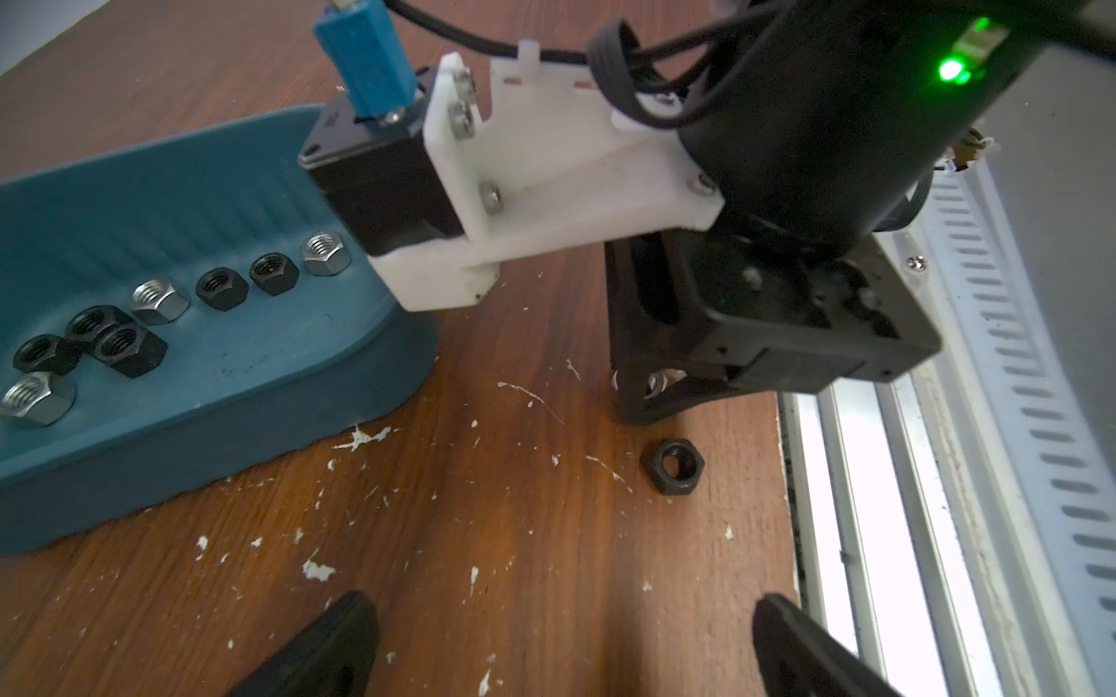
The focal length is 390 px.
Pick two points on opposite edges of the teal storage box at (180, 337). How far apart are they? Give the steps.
Actual span ≈ 16.7 cm
Endpoints: (113, 153), (230, 474)
Span in pixels = √((230 − 113)² + (474 − 153)²) = 342 px
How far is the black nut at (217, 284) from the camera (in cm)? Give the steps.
Actual span ≈ 2.6 cm
Endpoints: (204, 274), (240, 303)
Span in pixels = √((240 − 204)² + (303 − 274)²) = 46 px
Depth = focal length × actual span / span in pixels = 390 × 2.6 / 46 = 22.0 cm
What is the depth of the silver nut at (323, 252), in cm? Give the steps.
Actual span ≈ 2.6 cm
Endpoints: (315, 234), (334, 274)
Span in pixels = √((334 − 315)² + (274 − 234)²) = 44 px
Depth = focal length × actual span / span in pixels = 390 × 2.6 / 44 = 23.0 cm
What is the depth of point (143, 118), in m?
0.342
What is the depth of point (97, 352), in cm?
20.2
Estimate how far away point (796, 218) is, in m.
0.090
